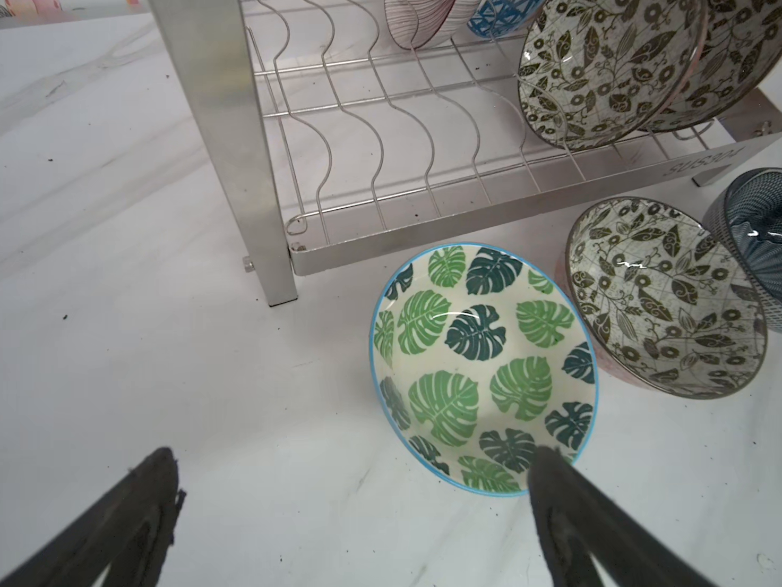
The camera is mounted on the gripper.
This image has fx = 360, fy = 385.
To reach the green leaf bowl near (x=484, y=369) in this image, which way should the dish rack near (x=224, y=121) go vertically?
down
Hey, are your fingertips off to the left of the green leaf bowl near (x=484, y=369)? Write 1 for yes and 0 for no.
1
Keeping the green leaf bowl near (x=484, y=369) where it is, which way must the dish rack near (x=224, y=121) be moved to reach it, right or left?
right
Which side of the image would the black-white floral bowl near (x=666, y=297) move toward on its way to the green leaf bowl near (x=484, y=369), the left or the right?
left
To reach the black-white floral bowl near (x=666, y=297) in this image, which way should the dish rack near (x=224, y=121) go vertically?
down
